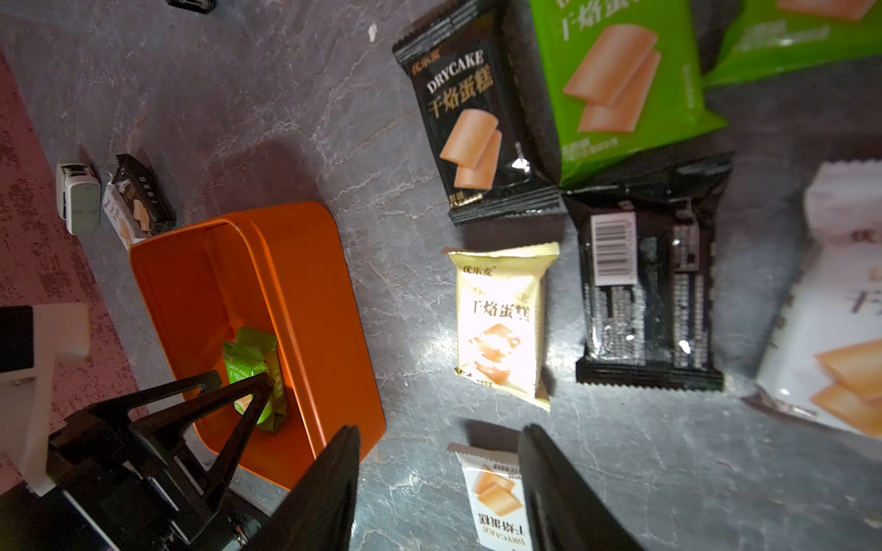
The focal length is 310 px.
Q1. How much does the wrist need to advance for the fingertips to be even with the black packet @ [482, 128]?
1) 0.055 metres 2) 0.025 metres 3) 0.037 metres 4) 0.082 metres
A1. 4) 0.082 metres

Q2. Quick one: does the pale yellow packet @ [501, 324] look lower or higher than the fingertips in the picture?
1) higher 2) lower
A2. 1) higher

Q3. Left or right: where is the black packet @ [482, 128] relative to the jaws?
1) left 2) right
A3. 2) right

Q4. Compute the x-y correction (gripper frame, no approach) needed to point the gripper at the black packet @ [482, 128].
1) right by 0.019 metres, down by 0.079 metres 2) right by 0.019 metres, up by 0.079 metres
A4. 2) right by 0.019 metres, up by 0.079 metres

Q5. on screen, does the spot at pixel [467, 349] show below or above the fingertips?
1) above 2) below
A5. 1) above

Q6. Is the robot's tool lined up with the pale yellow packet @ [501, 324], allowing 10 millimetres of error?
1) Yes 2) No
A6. 2) No

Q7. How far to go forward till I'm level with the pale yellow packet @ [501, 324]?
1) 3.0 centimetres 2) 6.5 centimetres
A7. 2) 6.5 centimetres

